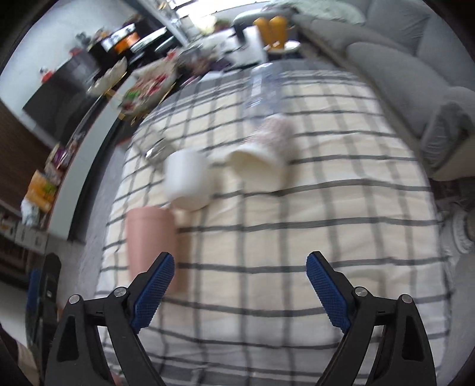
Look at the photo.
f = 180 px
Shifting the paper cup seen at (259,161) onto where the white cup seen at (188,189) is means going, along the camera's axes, 8.5 cm left, 2.9 cm down and 2.4 cm forward.
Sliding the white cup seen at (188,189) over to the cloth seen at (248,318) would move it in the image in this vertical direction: down.
